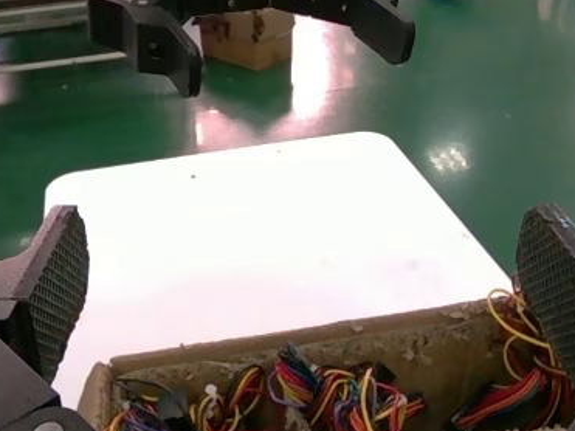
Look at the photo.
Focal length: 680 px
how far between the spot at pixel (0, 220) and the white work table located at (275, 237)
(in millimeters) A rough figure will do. 1429 millimeters
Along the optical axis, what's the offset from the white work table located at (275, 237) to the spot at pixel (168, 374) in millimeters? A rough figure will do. -516 millimeters
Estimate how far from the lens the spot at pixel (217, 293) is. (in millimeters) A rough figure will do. 820 millimeters
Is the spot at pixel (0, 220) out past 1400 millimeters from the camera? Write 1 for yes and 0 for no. 1
